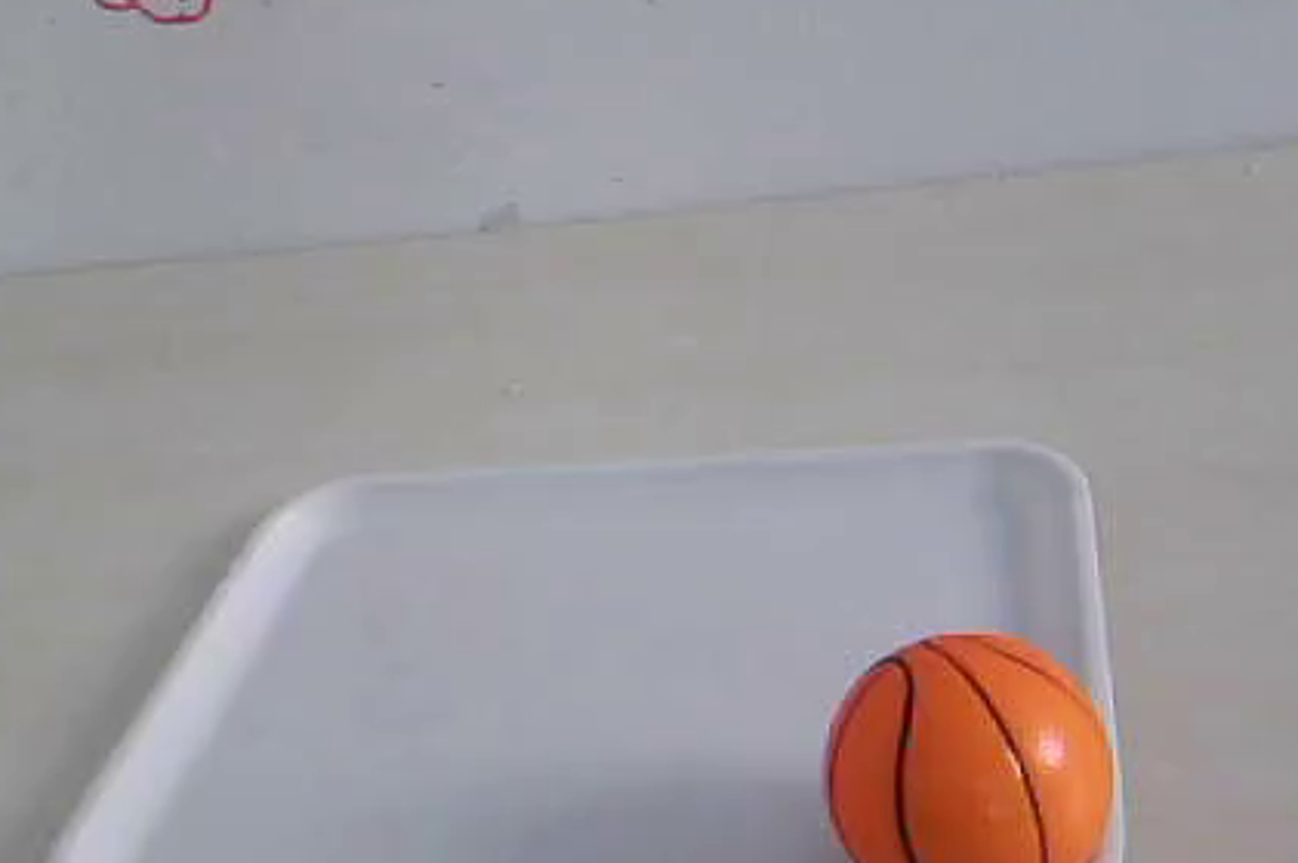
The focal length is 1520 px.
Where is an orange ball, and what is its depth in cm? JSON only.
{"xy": [975, 775], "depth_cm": 29.8}
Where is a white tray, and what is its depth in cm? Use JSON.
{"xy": [513, 701], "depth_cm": 42.1}
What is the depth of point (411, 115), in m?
0.658
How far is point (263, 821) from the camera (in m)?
0.401
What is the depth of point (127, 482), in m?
0.557
